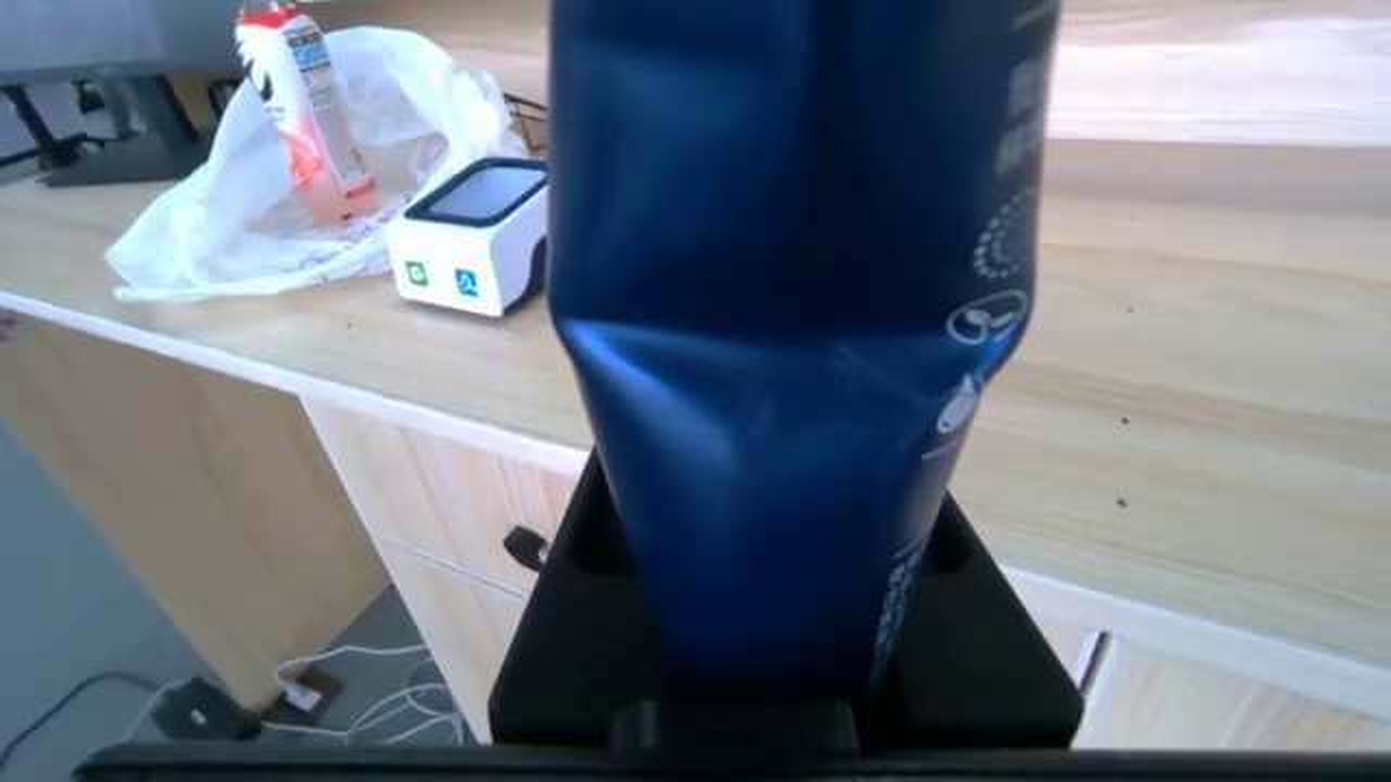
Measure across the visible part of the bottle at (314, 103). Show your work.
Real span ≈ 5.9 cm
Edges: (273, 119), (338, 95)
Span in pixels = √((338 − 273)² + (119 − 95)²) = 69 px
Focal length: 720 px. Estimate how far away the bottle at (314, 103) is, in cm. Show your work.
Distance from the camera = focal length × real span / span in pixels = 720 × 5.9 / 69 = 61.6 cm
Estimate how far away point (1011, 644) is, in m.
0.072
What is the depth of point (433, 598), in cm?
51.8
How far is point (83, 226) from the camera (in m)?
0.791
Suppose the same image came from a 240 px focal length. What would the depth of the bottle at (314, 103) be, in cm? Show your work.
Distance from the camera = focal length × real span / span in pixels = 240 × 5.9 / 69 = 20.5 cm
